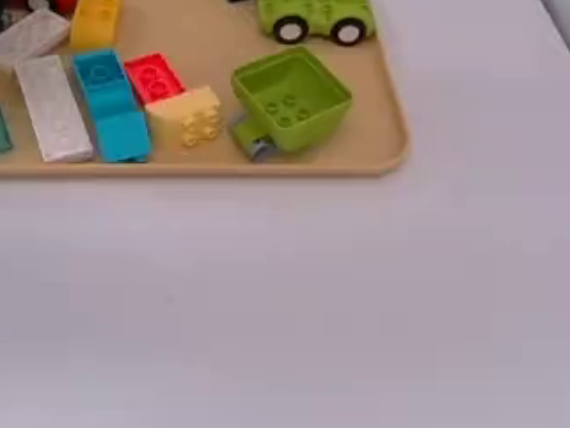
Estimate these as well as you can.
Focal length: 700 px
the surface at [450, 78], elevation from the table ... 0 centimeters.
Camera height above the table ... 38 centimeters.
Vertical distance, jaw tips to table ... 28 centimeters.
